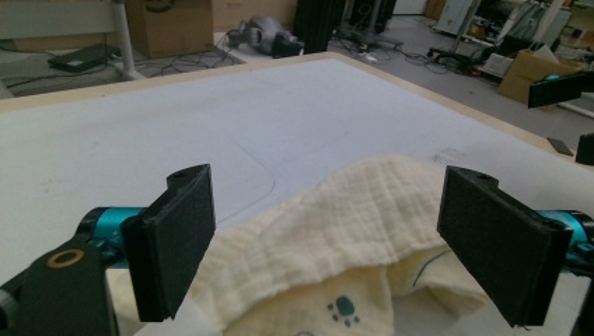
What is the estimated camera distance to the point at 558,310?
195mm

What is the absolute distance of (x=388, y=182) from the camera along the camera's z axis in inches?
7.35

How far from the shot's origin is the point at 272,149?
11.60 inches

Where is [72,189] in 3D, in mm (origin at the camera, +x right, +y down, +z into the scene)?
(-161, 17, 216)

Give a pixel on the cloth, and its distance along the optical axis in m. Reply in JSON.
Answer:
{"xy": [336, 245], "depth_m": 0.160}

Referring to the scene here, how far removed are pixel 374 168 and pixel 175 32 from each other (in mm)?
2355

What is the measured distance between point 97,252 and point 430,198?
0.162 metres

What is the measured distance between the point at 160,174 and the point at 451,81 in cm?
306.8

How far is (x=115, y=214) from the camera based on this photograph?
0.077 m

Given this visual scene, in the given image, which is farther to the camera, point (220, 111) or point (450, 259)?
point (220, 111)

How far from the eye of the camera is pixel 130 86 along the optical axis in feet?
1.213

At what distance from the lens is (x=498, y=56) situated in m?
2.880

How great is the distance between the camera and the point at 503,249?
70mm

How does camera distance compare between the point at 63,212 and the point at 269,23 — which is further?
the point at 269,23

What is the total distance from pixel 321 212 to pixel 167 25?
2.339 metres

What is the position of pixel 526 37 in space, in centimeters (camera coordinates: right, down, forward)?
(234.8, -132.6, 307.3)

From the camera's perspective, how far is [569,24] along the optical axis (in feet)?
9.656

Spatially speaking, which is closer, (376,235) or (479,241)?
(479,241)
